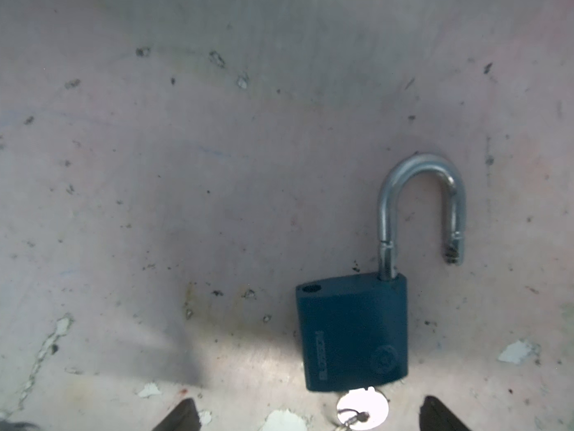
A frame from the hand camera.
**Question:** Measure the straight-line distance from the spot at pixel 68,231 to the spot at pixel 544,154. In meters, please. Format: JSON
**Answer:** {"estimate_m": 0.164}

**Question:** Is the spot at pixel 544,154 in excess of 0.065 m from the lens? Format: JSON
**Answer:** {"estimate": true}

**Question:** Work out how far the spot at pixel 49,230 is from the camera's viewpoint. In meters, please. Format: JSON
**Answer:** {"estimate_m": 0.097}

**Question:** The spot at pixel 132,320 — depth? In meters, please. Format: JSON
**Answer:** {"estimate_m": 0.101}

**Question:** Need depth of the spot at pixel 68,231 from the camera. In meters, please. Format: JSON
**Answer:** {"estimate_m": 0.097}

